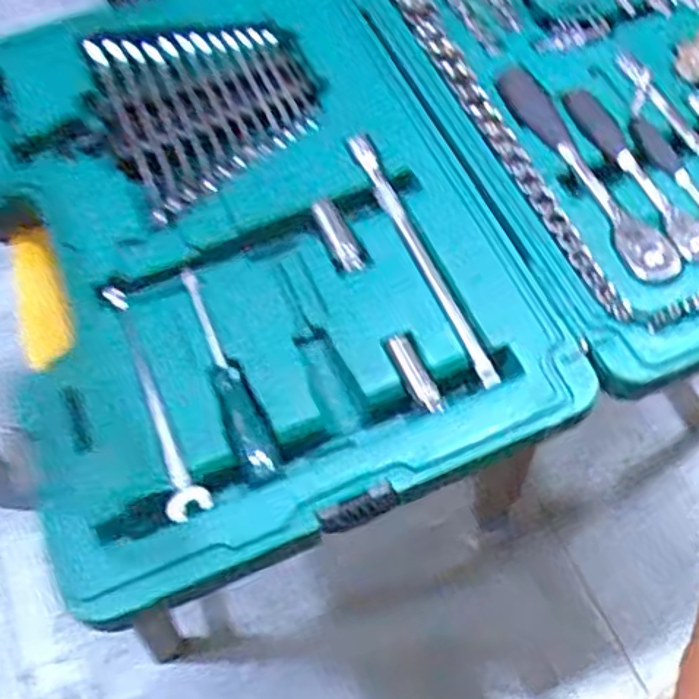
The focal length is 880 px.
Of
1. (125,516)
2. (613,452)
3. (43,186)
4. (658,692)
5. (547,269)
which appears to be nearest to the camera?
(125,516)

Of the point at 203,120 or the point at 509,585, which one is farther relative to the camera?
the point at 509,585

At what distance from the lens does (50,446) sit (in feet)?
1.992

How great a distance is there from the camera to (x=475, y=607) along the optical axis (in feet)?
3.268

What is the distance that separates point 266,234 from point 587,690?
0.598 metres

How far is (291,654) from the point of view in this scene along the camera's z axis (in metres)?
0.961

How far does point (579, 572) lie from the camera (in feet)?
3.324

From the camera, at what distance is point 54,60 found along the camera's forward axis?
81.5 centimetres

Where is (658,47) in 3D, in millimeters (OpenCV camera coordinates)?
(279, -272, 770)

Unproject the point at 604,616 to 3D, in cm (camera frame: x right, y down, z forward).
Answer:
(28.5, 29.8, 98.4)

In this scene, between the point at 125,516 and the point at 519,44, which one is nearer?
the point at 125,516

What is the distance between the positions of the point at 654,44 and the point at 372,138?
27.7 centimetres

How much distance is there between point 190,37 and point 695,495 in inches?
30.05

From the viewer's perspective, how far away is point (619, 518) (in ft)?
3.400

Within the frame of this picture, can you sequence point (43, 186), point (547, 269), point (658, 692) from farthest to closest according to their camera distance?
point (658, 692) → point (43, 186) → point (547, 269)

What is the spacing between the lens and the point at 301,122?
0.775 metres

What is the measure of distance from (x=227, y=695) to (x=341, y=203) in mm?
544

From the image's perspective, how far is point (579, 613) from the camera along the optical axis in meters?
0.990

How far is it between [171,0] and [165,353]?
42.7cm

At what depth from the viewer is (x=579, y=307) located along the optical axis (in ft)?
2.096

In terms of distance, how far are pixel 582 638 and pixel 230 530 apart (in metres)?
0.556

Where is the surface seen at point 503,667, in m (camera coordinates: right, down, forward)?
(0.168, 0.345, 0.966)

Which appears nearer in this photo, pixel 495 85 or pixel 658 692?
pixel 495 85
